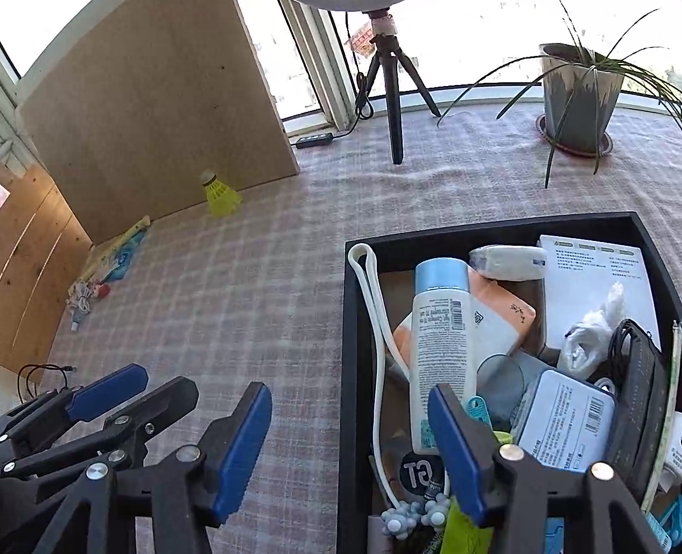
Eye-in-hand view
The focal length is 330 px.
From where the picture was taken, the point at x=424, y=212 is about 14.3 inches away.
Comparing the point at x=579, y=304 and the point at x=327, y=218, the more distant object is the point at x=327, y=218.
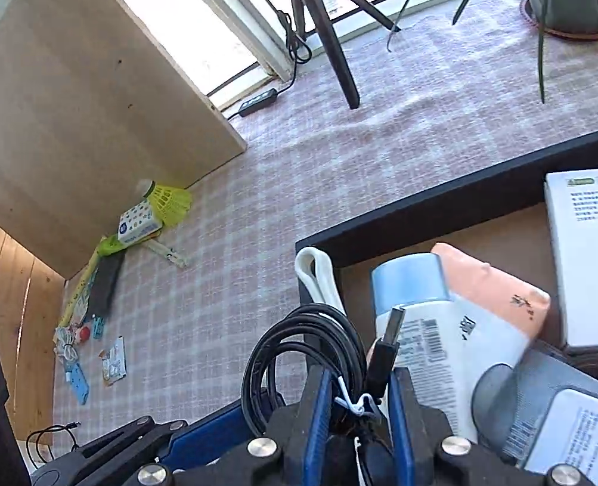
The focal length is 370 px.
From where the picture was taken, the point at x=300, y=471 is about 2.7 inches away.
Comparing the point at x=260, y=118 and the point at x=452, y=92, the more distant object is the point at x=260, y=118.
